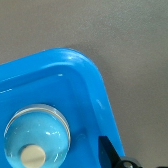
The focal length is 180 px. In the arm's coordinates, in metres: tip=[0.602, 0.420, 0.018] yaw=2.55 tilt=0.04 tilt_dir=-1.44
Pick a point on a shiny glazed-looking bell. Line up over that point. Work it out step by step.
Shiny glazed-looking bell: pixel (36, 139)
Spot straight below the gripper: (46, 139)
Error right in the picture ~ -0.006 m
Error up in the picture ~ 0.008 m
Picture right, in the arm's axes = (cos(yaw), sin(yaw)) = (cos(2.55), sin(2.55)) = (-0.830, 0.558)
Picture up, in the arm's axes = (-sin(yaw), cos(yaw)) = (-0.558, -0.830)
Move = error right * picture right + error up * picture up = -0.006 * (-0.830, 0.558) + 0.008 * (-0.558, -0.830) = (0.001, -0.010) m
Goal = tip + move = (0.602, 0.420) + (0.001, -0.010) = (0.603, 0.410) m
Distance to move = sqrt(0.001**2 + (-0.010)**2) = 0.010 m
Lined up before the move (within 0.02 m)? 0.010 < 0.02, so yes
